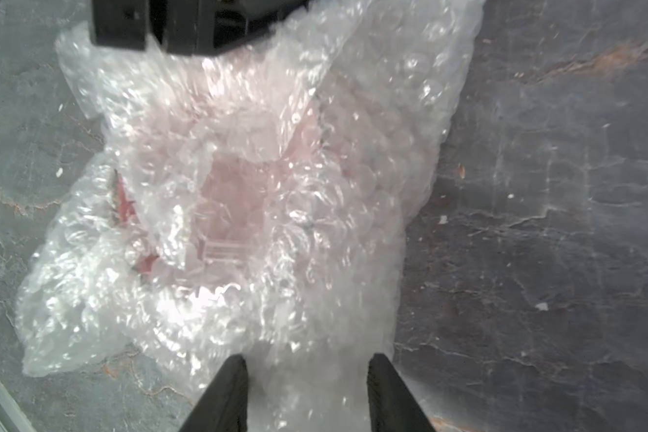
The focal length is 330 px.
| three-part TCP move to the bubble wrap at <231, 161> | 0.026 metres to the left / 0.050 metres up / 0.034 metres forward |
